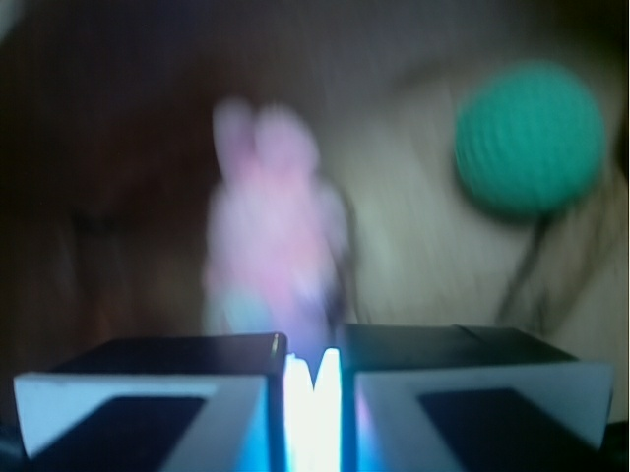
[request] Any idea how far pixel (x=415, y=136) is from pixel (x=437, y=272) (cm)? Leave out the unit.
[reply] 5.0
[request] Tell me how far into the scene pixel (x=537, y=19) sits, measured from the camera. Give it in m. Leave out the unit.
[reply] 0.104
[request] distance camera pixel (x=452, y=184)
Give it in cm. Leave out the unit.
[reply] 11.2
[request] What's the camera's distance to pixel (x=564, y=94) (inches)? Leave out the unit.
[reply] 2.9
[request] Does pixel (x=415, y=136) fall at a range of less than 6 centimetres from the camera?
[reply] no
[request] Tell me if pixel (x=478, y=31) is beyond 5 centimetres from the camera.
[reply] yes
